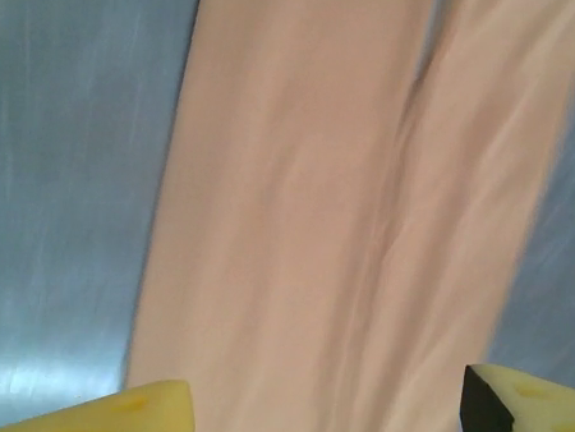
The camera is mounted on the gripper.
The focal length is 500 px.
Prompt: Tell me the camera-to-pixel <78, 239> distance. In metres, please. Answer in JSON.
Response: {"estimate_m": 0.192}

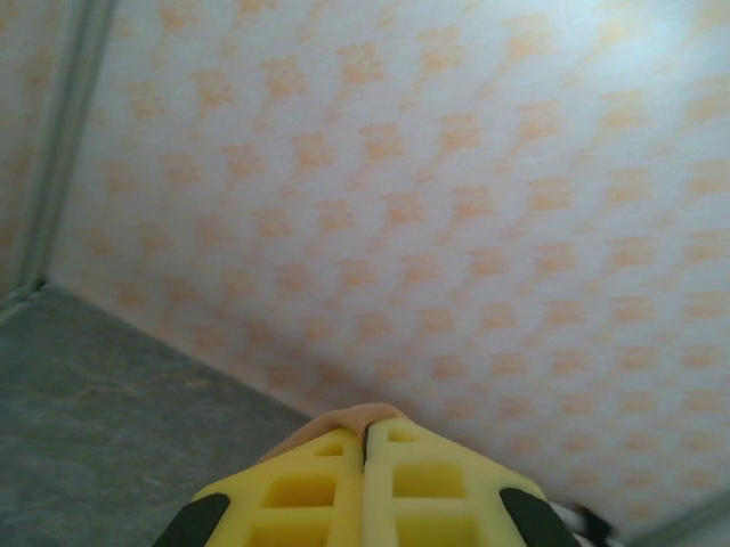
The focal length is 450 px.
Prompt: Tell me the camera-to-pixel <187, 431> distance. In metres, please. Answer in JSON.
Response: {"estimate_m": 0.649}

